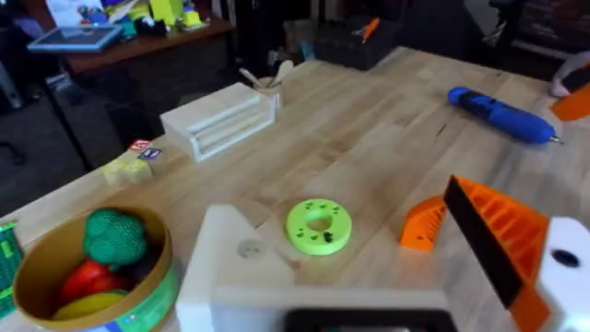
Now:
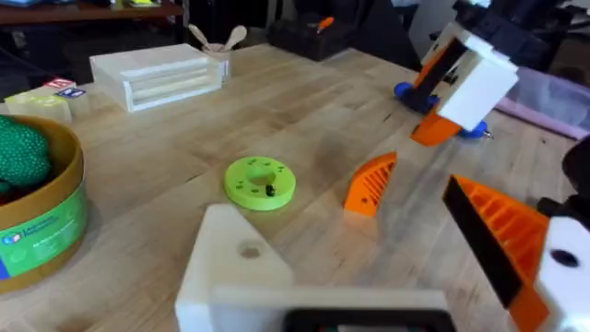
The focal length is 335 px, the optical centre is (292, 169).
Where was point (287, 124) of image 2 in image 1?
[339, 153]
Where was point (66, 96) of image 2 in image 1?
[147, 158]
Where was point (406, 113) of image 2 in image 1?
[462, 121]
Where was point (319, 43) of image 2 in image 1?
[365, 53]
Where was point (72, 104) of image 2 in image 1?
[152, 164]
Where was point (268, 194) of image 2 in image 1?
[327, 240]
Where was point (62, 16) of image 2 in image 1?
[129, 54]
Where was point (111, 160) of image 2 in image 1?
[189, 215]
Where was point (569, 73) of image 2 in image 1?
out of view
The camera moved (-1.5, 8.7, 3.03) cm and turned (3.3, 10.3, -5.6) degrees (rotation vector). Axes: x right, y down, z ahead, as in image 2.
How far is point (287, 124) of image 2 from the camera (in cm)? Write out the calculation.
In image 1: (339, 153)
Lens distortion: small
Without the rotation = (339, 153) rotated by (-3.3, -10.3, 5.6) degrees = (279, 174)
Disparity in y = 174 − 124 = 50 px
Pixels from centre = 174 − 169 = 5 px
Depth = (focal length × move down − pixels from centre × move ahead) / disparity = (335 × 8.7 − 5 × 3.03) / 50 = (2914.5 − 15.15) / 50 = 2899.35 / 50 = 58.0 cm
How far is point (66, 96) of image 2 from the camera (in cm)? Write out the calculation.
In image 1: (147, 158)
Lens distortion: small
Without the rotation = (147, 158) rotated by (-3.3, -10.3, 5.6) degrees = (70, 159)
Disparity in y = 159 − 96 = 63 px
Pixels from centre = 159 − 169 = -10 px
Depth = (focal length × move down − pixels from centre × move ahead) / disparity = (335 × 8.7 − (-10) × 3.03) / 63 = (2914.5 − (-30.3)) / 63 = 2944.8 / 63 = 46.7 cm
